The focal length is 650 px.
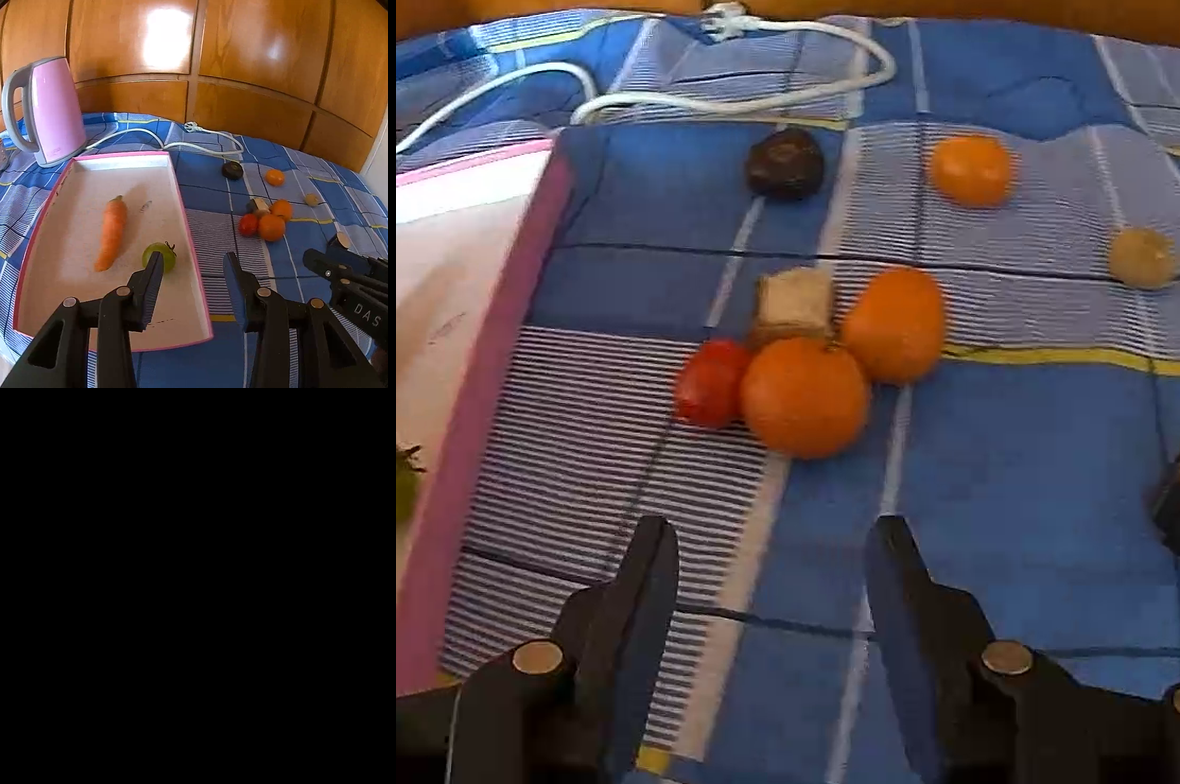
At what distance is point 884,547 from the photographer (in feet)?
0.36

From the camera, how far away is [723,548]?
190 millimetres

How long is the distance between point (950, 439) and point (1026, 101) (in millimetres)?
223

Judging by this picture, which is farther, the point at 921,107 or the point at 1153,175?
the point at 921,107

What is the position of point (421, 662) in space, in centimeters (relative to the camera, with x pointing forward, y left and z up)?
(15.9, 10.7, -8.1)

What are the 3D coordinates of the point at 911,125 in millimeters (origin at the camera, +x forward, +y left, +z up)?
(314, -65, 138)

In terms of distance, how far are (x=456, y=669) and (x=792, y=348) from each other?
14.5cm

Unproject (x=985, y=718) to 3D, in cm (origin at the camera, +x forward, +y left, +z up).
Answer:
(7.3, -2.5, -4.2)

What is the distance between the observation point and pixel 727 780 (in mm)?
144

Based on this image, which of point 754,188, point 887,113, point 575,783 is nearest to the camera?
point 575,783

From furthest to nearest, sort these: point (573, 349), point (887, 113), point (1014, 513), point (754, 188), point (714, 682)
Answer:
point (887, 113) → point (754, 188) → point (573, 349) → point (1014, 513) → point (714, 682)

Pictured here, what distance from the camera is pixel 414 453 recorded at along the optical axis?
0.22 metres

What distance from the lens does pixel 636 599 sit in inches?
3.59

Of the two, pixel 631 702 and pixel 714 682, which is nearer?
pixel 631 702

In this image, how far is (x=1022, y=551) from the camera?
0.581ft

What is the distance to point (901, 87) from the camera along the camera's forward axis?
34.6cm

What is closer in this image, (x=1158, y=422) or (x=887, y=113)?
(x=1158, y=422)

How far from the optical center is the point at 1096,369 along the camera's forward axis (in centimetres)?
21.4

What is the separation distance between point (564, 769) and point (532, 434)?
0.18m

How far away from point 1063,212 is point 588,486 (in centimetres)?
22.9

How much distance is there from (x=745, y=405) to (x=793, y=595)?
5.9 centimetres

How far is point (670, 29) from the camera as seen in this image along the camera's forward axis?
1.396 feet

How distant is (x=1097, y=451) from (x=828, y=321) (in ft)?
0.33
